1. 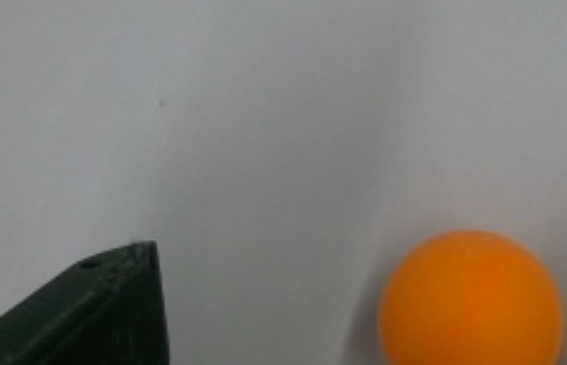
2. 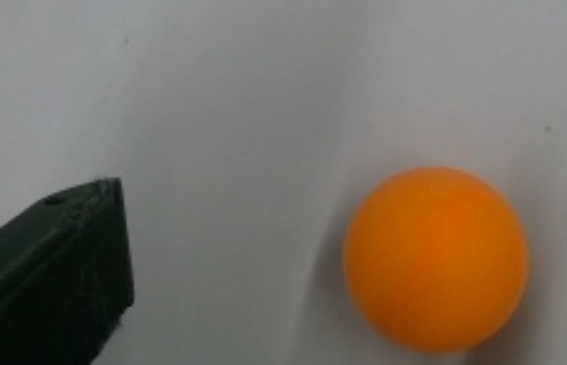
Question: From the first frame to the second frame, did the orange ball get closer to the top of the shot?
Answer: yes

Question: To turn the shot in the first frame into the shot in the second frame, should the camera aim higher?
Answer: no

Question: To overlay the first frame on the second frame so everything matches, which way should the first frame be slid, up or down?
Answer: up

